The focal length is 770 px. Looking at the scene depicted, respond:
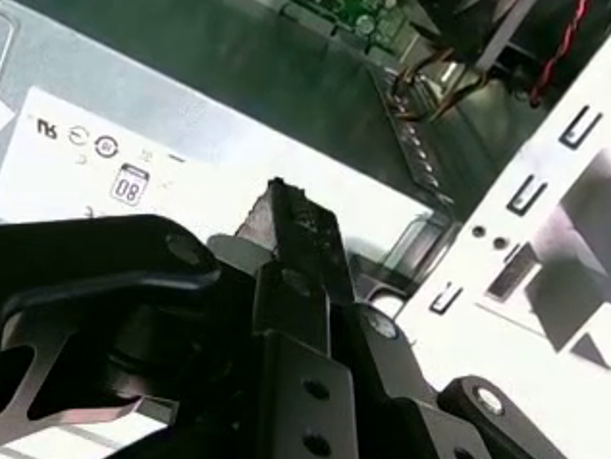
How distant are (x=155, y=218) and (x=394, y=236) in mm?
120

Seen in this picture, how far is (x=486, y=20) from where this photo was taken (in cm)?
23.6

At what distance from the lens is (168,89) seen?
207 millimetres

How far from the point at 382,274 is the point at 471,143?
7.4 cm

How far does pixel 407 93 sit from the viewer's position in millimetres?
304

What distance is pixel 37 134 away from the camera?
210mm

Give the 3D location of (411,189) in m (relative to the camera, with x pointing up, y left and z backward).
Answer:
(0.011, -0.031, -0.230)

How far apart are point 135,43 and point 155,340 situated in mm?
128

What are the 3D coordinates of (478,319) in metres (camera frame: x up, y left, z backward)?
(-0.051, -0.097, -0.439)

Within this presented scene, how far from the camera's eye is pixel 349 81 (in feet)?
1.001

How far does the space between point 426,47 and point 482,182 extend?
3.08 inches

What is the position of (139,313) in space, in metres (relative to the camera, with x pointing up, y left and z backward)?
(-0.012, 0.024, -0.107)

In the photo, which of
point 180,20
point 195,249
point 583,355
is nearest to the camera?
point 195,249

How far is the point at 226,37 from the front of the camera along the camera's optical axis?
0.891ft

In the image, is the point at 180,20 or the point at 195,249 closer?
the point at 195,249

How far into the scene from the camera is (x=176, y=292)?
0.108 m

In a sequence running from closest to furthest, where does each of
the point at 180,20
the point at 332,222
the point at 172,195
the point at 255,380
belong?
the point at 255,380, the point at 332,222, the point at 172,195, the point at 180,20

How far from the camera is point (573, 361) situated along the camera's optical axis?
1.495ft

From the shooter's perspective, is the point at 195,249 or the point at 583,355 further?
the point at 583,355

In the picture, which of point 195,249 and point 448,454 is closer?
point 448,454

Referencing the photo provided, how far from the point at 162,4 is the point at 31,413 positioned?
0.193 metres

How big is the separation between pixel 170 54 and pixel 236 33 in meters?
0.063

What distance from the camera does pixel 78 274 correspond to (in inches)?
3.84
